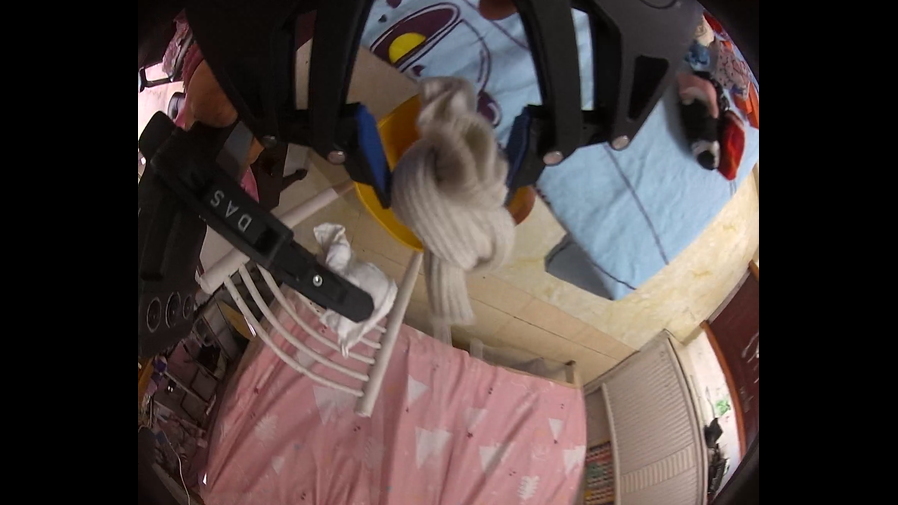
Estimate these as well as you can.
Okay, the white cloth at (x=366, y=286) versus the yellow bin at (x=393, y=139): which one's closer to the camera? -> The white cloth is closest.
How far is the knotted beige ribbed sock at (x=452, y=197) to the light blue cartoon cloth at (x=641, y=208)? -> roughly 8.2 inches
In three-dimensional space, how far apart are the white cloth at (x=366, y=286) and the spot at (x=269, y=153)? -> Roughly 29.6 inches.
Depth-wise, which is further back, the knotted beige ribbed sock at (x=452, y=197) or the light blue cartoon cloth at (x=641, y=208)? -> The light blue cartoon cloth is more distant.
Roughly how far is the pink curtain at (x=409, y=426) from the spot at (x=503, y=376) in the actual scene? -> Roughly 23.9 inches.
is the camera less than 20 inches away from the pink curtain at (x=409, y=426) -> No.
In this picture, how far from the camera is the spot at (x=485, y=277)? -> The camera is 48.1 inches from the spot at (x=485, y=277).
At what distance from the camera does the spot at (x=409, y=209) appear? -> It's about 4.1 inches away.
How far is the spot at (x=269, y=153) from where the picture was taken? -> I'd estimate 22.0 inches.
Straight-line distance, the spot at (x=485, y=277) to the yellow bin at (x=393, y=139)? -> I'd say 37.5 inches.
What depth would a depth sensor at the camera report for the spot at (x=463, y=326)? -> 57.5 inches from the camera.
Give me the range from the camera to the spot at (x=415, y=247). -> The depth is 14.7 inches.
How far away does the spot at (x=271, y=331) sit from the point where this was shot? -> Looks like 32.8 inches.
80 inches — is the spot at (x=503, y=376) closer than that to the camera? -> Yes.
